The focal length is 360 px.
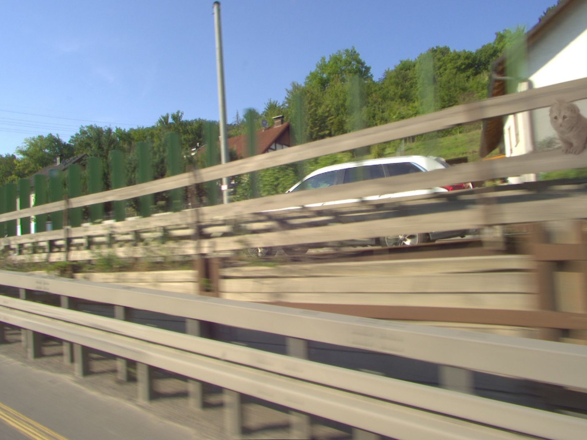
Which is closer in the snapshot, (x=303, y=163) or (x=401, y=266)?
(x=401, y=266)

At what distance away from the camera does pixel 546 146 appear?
12.9 meters

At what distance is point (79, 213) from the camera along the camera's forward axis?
6299mm

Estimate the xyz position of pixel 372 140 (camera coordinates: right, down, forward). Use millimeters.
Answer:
(708, -688, 3315)

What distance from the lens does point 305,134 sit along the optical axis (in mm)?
3939

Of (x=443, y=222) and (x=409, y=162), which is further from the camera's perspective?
(x=409, y=162)

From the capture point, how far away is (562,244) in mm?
2513

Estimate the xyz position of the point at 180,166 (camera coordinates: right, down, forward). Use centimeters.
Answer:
(-159, -73, 501)

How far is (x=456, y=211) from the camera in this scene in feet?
10.6

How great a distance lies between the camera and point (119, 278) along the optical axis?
15.2 feet

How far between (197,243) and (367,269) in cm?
208

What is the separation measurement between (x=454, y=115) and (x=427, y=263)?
116cm

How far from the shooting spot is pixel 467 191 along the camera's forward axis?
123 inches

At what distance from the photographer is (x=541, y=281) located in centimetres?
246

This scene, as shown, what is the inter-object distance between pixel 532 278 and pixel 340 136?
186cm

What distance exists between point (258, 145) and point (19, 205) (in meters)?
5.89

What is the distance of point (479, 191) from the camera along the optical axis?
10.1 ft

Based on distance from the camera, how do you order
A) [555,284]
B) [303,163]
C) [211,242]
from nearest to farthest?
[555,284], [303,163], [211,242]

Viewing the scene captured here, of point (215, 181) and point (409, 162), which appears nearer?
point (215, 181)

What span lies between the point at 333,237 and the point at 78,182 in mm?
5238

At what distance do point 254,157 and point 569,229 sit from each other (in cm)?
298

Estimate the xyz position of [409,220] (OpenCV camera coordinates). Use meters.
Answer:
(1.08, 0.01, 3.43)

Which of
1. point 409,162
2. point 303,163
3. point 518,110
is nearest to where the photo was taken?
point 518,110
